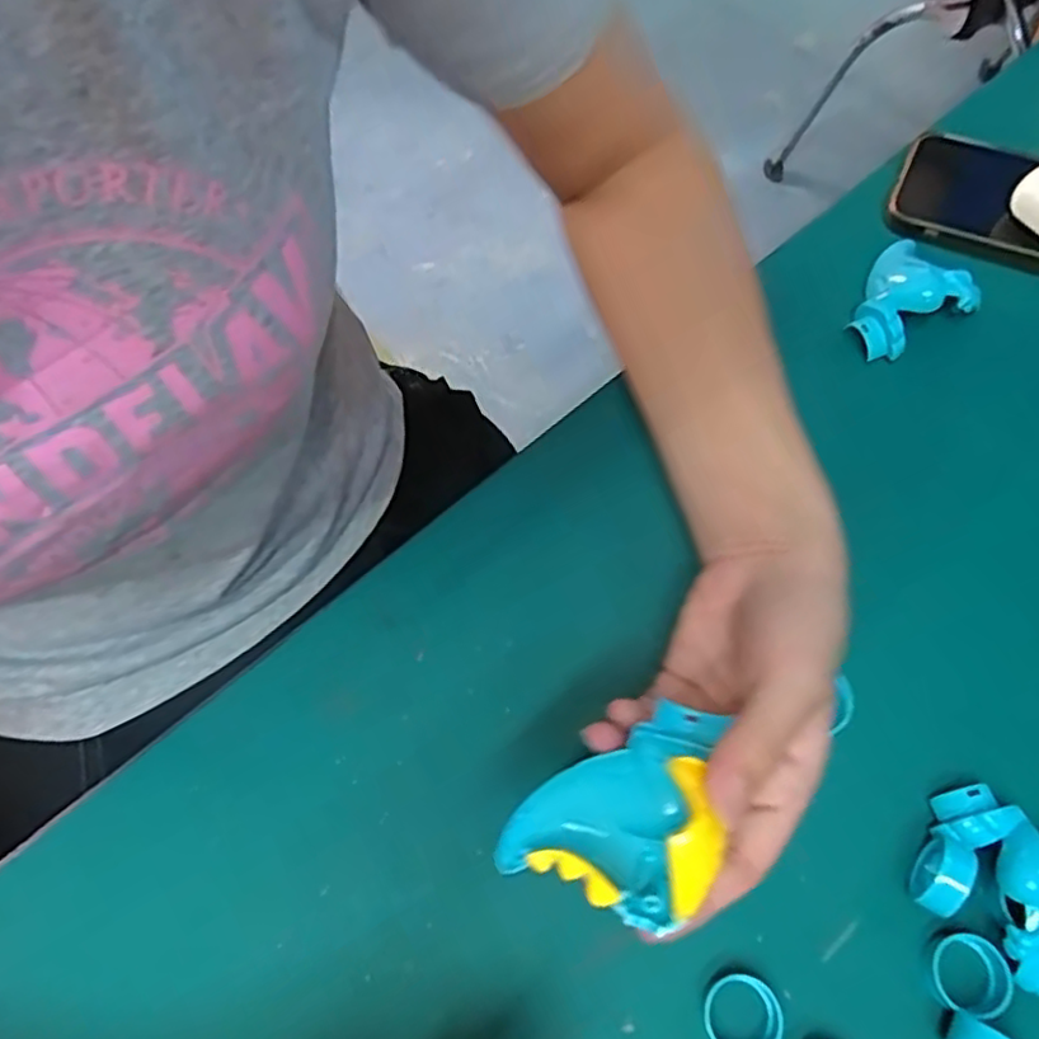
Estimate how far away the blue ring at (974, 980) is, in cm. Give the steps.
Opposite edges: (970, 932), (971, 1016)
True size ≈ 2.8 cm
Size in pixels = sqrt((971 - 970)^2 + (1016 - 932)^2) = 84 px
Focal length ≈ 760 px
Depth = focal length * true size / size in pixels = 760 * 2.8 / 84 = 25.3 cm
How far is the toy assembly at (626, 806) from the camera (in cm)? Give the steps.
Opposite edges: (721, 715), (629, 928)
True size ≈ 6.9 cm
Size in pixels = sqrt((721 - 629)^2 + (928 - 715)^2) = 232 px
Depth = focal length * true size / size in pixels = 760 * 6.9 / 232 = 22.6 cm
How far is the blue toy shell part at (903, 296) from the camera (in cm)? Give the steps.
Opposite edges: (857, 337), (967, 270)
True size ≈ 6.3 cm
Size in pixels = sqrt((967 - 857)^2 + (337 - 270)^2) = 129 px
Depth = focal length * true size / size in pixels = 760 * 6.3 / 129 = 37.1 cm
